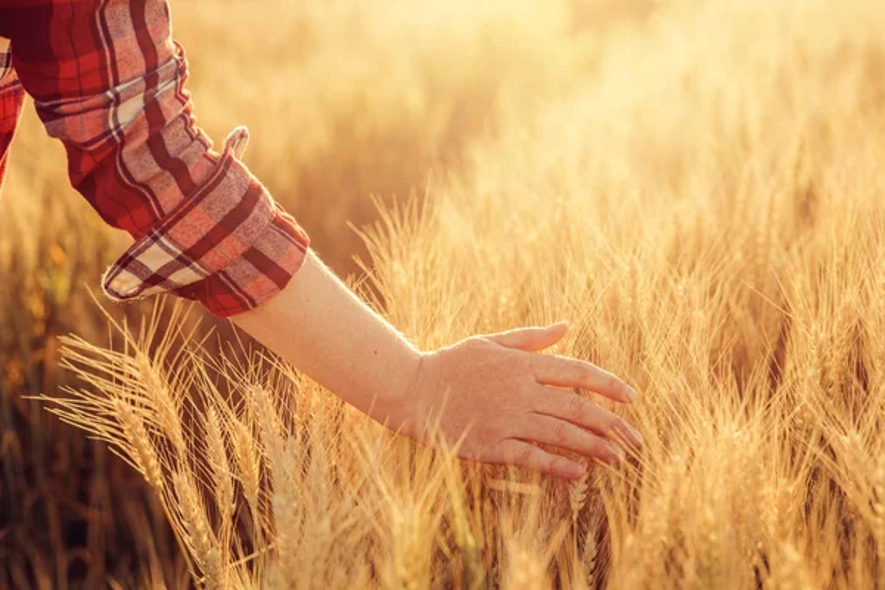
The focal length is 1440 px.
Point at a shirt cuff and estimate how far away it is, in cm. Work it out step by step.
Position in the image: (216, 244)
Edges: (108, 295), (283, 211)
Size in the image = sqrt((283 - 108)**2 + (295 - 211)**2) = 194 px
Actual size ~ 14.5 cm
Depth = focal length * actual size / size in the image = 1440 * 14.5 / 194 = 107.6 cm
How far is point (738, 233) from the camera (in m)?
1.42
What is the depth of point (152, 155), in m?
1.03
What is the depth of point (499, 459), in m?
1.08
